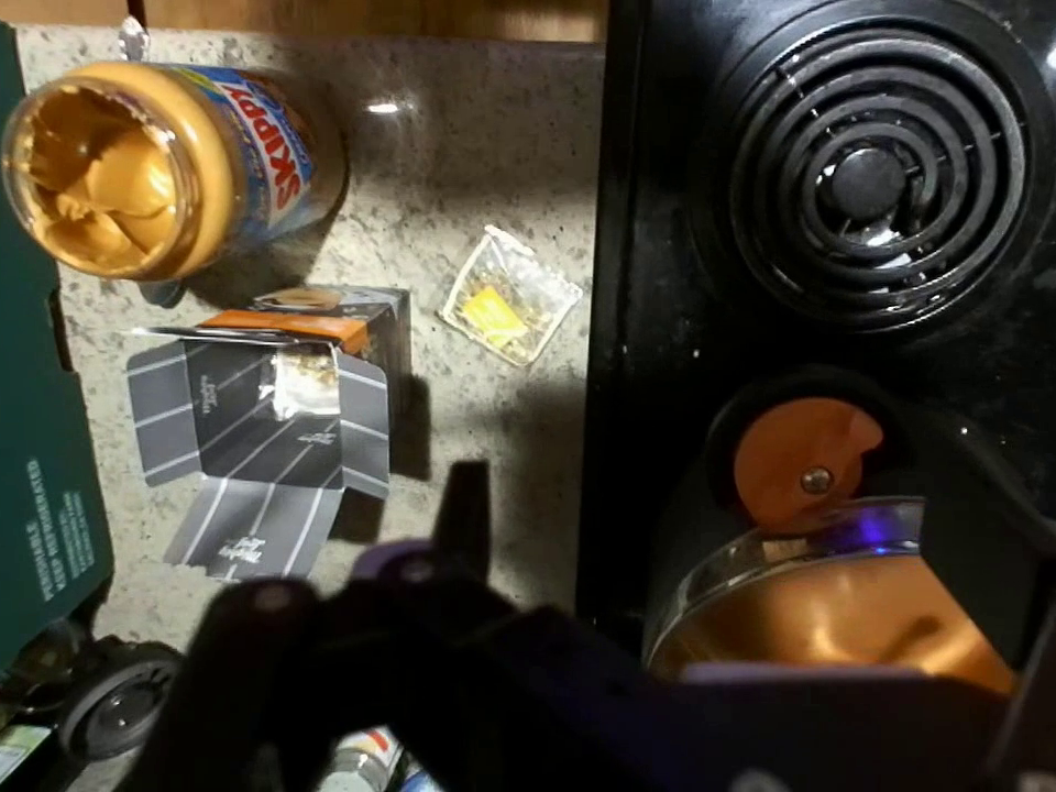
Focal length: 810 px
### What's the biggest dimension of the peanut butter jar at (231,163)? Measure in cm. Reply in plain English.
Looks like 18.0 cm.

### Would the peanut butter jar at (231,163) make it through a 20 cm-wide passage? True or false?
true

### Tell me the distance between the camera and the peanut butter jar at (231,163). Measure in cm. Reply in plain English.
Roughly 37.8 cm from the viewpoint.

